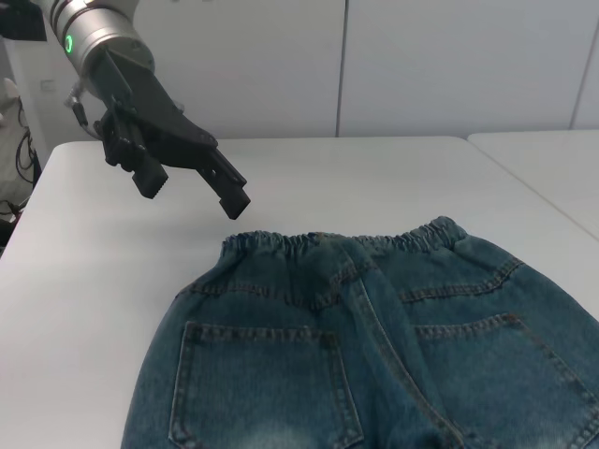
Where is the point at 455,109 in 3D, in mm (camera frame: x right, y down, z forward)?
(220, -170, 836)

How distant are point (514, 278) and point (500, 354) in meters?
0.101

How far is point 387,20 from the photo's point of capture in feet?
2.454

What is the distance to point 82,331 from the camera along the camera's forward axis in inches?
16.68

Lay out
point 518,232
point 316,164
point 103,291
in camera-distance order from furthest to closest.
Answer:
point 316,164 > point 518,232 > point 103,291

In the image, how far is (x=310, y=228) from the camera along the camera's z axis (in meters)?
0.575

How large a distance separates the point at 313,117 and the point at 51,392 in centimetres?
53.5

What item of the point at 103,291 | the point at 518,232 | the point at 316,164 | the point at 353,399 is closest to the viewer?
the point at 353,399

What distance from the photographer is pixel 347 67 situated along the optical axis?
77.3 centimetres

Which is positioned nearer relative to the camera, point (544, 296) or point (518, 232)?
point (544, 296)

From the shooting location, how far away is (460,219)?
1.984ft

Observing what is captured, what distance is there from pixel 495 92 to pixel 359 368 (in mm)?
580

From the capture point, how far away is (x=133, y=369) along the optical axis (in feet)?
1.282

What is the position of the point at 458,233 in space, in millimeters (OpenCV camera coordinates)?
(148, 8, 551)

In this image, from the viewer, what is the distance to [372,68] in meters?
0.780

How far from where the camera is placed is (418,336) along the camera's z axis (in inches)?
16.76

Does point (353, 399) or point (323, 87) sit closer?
point (353, 399)

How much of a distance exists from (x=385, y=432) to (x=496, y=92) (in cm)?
62.8

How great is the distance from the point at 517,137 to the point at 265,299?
0.562 meters

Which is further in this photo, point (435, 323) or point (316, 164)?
point (316, 164)

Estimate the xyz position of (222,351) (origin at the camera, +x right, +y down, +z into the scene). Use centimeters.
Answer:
(-5.8, 8.8, 39.9)

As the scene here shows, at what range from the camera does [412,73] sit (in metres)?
0.794

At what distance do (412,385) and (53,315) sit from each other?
27.4cm
